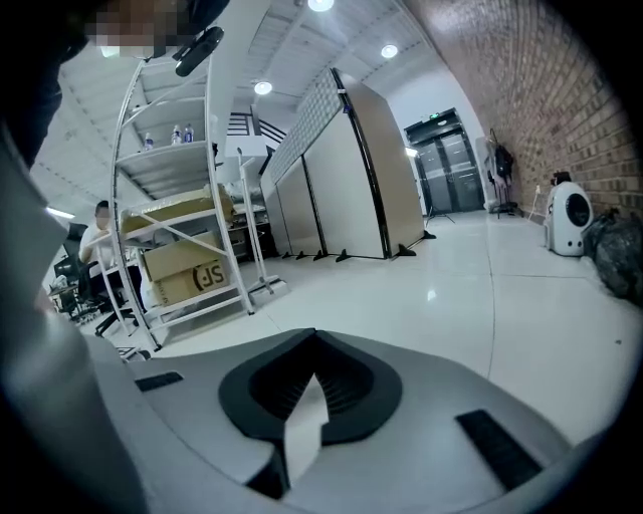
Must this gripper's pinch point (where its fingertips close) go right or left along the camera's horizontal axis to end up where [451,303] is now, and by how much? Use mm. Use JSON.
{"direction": "right", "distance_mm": 517}

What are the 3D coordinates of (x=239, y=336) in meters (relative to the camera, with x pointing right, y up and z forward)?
(-0.332, -0.361, 0.577)

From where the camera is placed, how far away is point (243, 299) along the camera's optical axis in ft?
2.49

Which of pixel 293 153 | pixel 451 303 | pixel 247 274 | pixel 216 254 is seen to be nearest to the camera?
pixel 451 303

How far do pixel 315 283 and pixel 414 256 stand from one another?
795 mm

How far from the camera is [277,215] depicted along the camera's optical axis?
2.81 m

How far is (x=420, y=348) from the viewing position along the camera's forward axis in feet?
1.07

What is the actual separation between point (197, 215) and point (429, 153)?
6.17 m

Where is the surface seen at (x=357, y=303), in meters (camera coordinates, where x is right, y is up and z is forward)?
(0.189, -0.225, 0.660)

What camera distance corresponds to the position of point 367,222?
1176 mm

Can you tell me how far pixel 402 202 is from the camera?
1.22 metres

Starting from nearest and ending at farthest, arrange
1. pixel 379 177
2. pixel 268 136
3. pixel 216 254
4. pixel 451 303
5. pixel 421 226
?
pixel 451 303
pixel 216 254
pixel 379 177
pixel 421 226
pixel 268 136

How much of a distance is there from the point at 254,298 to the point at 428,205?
18.856 feet

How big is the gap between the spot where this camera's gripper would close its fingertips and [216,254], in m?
0.78

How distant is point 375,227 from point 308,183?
3.474 ft

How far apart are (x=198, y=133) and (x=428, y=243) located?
234.4 centimetres

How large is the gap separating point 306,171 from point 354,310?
1703 millimetres

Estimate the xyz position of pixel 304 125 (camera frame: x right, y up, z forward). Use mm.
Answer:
(-121, 1477, 1433)

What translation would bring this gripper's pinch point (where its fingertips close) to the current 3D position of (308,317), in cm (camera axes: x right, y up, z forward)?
(-2.2, -22.6, 53.2)

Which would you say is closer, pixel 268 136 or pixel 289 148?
pixel 289 148

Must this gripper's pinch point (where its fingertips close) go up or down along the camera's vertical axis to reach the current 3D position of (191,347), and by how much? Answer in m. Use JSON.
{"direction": "down", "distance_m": 0.377}

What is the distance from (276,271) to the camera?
5.745ft

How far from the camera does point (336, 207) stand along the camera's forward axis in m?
1.47

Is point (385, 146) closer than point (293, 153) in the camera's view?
Yes

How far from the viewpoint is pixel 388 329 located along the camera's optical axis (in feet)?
1.44

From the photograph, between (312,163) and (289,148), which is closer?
(312,163)

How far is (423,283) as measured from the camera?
649mm
